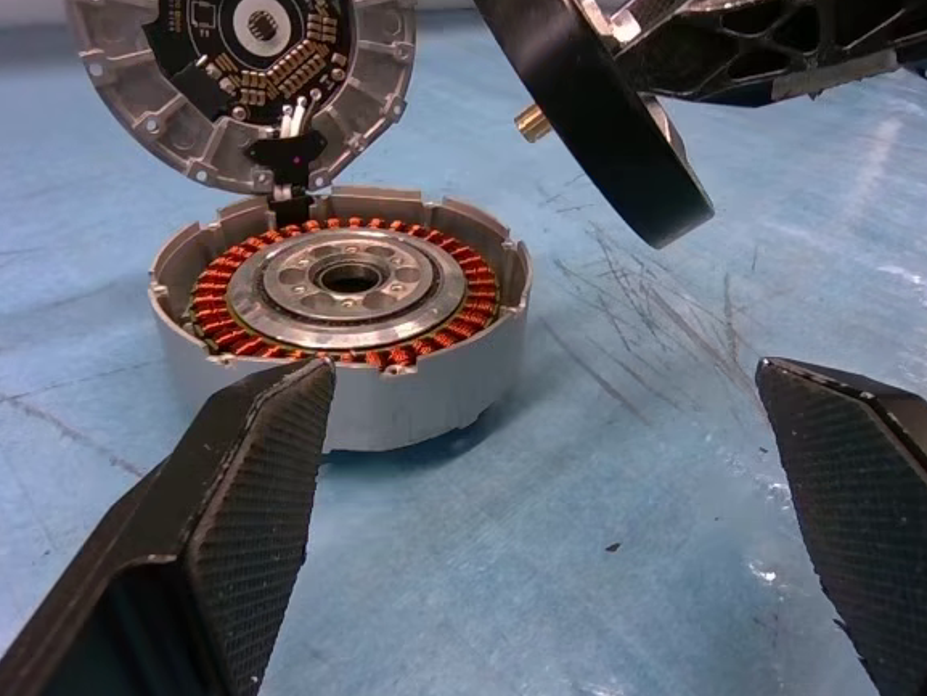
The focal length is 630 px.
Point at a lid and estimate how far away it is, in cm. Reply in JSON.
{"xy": [249, 57], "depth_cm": 17.6}
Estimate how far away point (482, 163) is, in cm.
32.8
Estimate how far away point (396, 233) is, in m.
0.19
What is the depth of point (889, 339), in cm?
22.2
